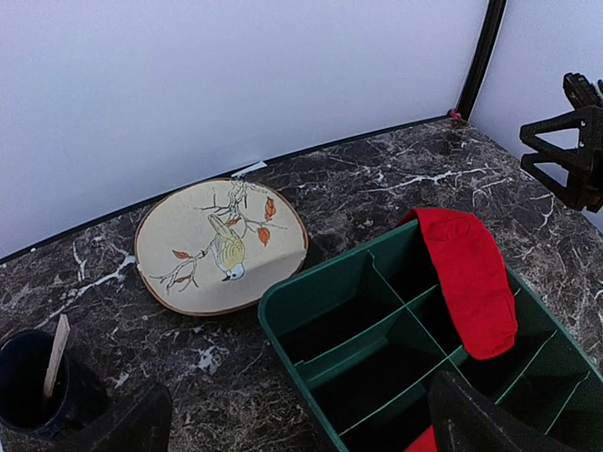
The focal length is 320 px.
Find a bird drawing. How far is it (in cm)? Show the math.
Location: (227, 247)
Edges: (212, 251), (241, 239)
Apparent size = sqrt((241 - 212)^2 + (251 - 239)^2) = 31 px
True size ≈ 3.8 cm
Depth = focal length * true size / apparent size = 320 * 3.8 / 31 = 39.2 cm
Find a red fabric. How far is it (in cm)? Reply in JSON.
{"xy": [464, 250], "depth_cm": 29.0}
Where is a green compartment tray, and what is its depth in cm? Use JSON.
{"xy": [365, 334], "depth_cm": 25.4}
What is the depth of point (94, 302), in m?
0.32
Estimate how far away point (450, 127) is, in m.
0.64
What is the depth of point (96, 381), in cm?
23.8
